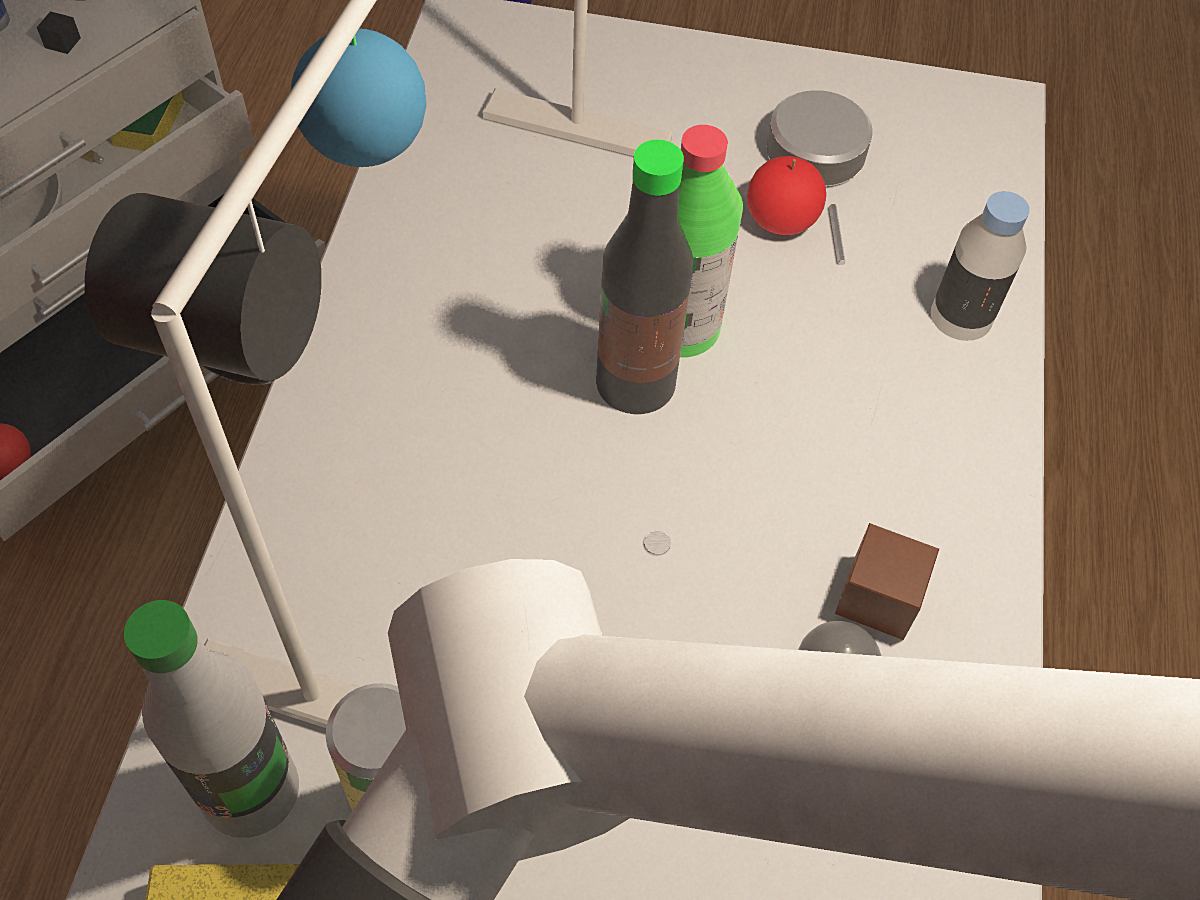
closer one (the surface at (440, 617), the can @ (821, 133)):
The surface at (440, 617).
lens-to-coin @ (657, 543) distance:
0.910 m.
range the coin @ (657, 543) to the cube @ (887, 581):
0.159 m.
